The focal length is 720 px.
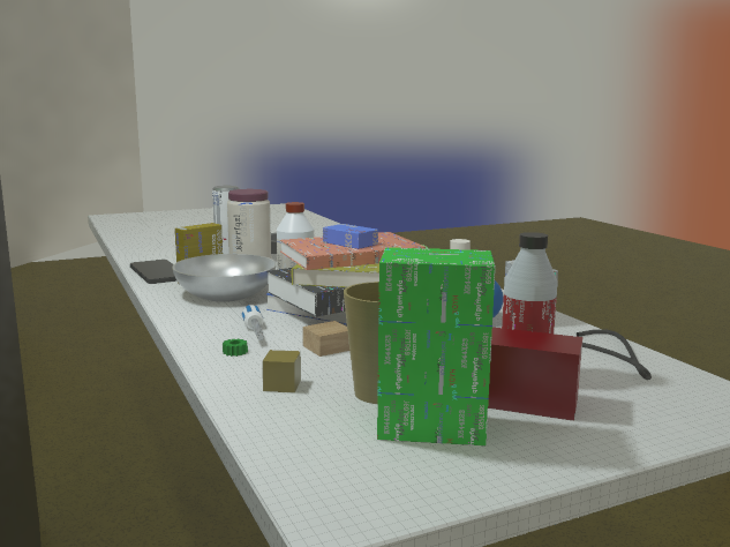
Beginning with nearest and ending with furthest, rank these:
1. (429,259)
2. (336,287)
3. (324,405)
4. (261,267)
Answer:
(429,259) → (324,405) → (336,287) → (261,267)

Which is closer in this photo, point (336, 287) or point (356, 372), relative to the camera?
point (356, 372)

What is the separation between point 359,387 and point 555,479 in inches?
9.04

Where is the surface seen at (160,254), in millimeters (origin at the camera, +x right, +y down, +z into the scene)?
(-405, -38, 1434)

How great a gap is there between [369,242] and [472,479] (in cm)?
49.1

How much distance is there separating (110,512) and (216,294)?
128.7 centimetres

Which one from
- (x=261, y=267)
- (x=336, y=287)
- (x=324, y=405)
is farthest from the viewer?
(x=261, y=267)

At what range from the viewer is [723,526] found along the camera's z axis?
202.0 centimetres

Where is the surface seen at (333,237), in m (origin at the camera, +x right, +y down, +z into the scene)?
(-0.045, -0.053, 1.049)

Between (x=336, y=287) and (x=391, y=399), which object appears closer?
(x=391, y=399)

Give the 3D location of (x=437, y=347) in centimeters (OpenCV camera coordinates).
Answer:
(6.5, 6.6, 64.4)

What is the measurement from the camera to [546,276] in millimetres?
772

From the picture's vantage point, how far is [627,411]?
0.737m

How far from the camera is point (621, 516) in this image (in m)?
2.066

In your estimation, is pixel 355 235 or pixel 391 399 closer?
pixel 391 399

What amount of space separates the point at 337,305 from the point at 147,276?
0.421 meters

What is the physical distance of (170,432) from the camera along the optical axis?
2559mm

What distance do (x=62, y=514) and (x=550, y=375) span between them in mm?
1800

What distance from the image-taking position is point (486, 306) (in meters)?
0.630

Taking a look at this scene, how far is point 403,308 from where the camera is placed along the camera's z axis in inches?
25.15

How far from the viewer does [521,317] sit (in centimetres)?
77.9

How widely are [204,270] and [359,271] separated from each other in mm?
337

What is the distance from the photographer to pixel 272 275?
1.057 m
